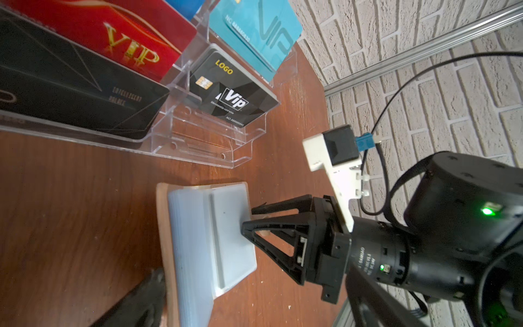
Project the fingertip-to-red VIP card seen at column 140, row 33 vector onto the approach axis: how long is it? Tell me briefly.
About 2.6 inches.
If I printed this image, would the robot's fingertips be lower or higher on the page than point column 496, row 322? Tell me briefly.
The robot's fingertips are higher in the image.
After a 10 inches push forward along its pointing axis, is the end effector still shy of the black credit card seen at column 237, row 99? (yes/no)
no
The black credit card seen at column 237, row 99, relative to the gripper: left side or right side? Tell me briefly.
Easy: left.
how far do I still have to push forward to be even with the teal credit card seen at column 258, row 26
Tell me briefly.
5.0 inches.
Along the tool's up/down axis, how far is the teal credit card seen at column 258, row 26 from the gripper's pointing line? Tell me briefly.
Just 4.7 inches up.
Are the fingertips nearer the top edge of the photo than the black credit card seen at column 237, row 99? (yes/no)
No.
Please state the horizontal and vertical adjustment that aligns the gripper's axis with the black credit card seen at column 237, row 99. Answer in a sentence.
It's 0.6 inches left and 2.6 inches up in the gripper's frame.
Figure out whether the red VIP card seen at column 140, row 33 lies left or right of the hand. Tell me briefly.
Left, as far as I can tell.
